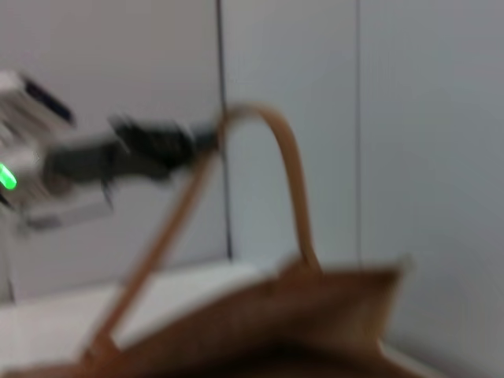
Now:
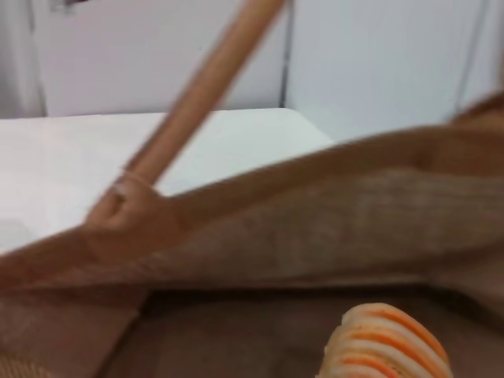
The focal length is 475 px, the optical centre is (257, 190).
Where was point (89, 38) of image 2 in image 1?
[56, 239]
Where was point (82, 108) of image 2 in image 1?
[49, 302]
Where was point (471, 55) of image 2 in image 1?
[357, 199]
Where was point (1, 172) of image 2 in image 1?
out of view
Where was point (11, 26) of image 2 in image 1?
out of view
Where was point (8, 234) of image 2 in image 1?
out of view
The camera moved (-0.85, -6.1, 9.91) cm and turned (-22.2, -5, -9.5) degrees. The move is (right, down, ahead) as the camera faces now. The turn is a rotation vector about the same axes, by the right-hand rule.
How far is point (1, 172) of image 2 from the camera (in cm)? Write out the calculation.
In image 1: out of view, so can't triangulate
Depth by eye ≈ 53.7 cm
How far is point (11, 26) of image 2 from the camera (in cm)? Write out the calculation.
In image 1: out of view, so can't triangulate
Depth by eye ≈ 64.9 cm
